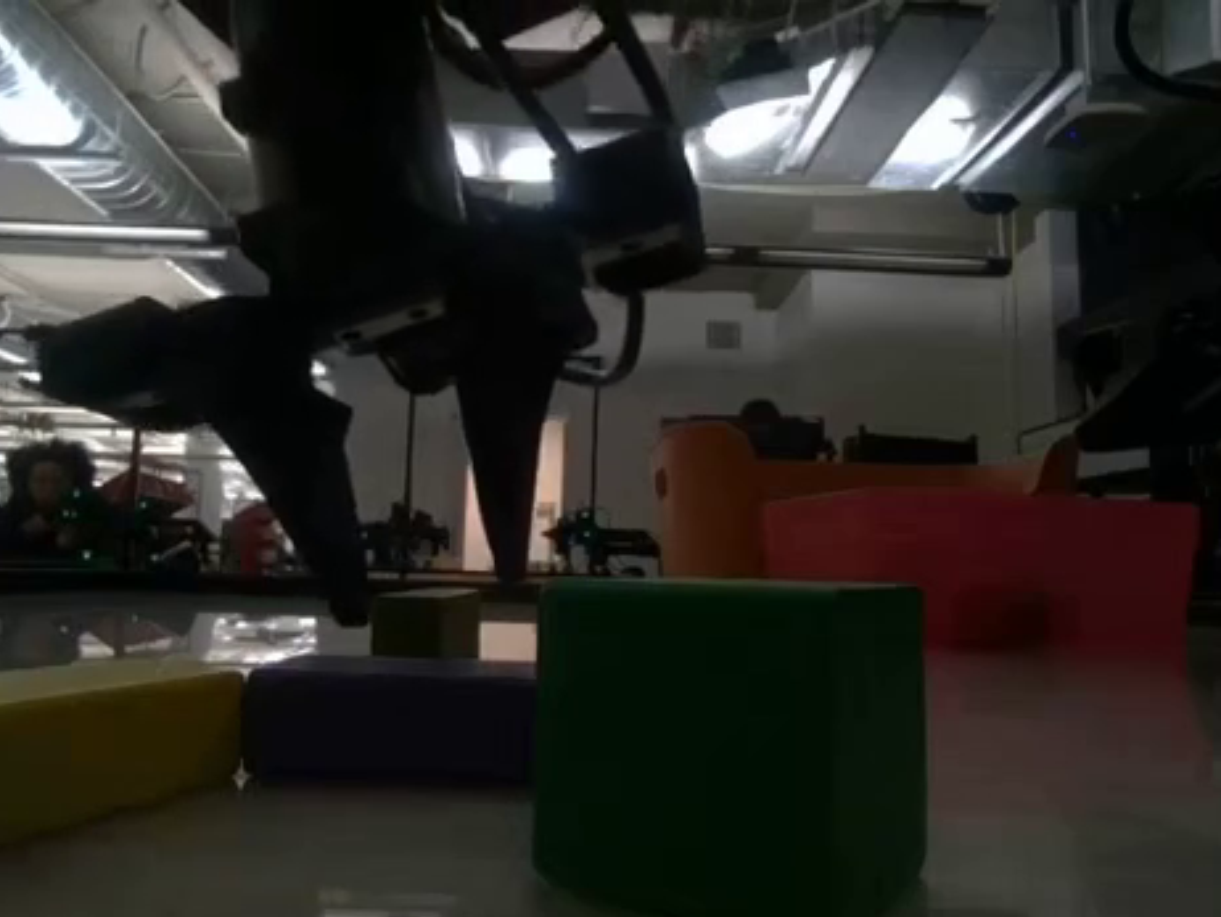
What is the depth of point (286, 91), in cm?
22.9
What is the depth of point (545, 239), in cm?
22.5
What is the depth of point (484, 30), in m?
0.252
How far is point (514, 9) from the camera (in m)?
0.246
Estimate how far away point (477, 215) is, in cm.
26.5
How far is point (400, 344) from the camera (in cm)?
29.9
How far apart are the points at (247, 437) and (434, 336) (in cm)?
9.3
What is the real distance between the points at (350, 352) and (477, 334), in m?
0.116
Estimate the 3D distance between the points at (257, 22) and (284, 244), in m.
0.067
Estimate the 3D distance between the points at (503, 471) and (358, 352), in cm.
12.2
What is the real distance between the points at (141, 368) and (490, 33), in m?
0.142
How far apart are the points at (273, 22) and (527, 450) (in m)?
0.135
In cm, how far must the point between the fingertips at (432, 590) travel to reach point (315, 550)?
3.2
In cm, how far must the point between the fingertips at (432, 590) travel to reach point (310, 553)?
3.3
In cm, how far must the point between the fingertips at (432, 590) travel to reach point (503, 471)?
3.9
